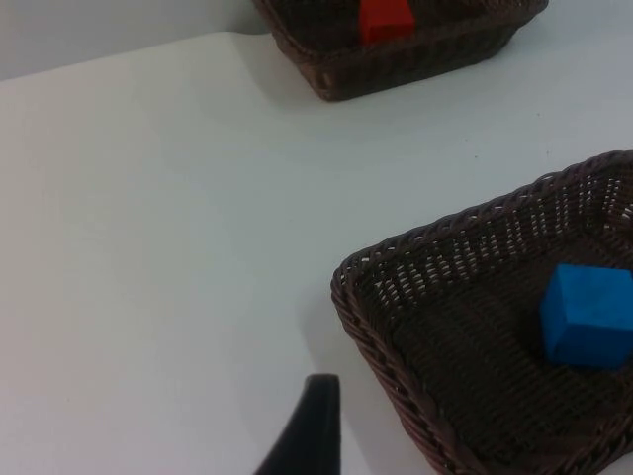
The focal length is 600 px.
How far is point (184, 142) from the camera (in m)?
0.616
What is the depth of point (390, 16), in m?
0.632
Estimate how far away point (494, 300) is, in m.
0.467
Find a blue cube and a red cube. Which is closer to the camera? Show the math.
Blue cube: pixel (588, 315), depth ≈ 39.6 cm
Red cube: pixel (385, 20), depth ≈ 62.8 cm
Depths: 39.6 < 62.8
Closer to the camera: blue cube
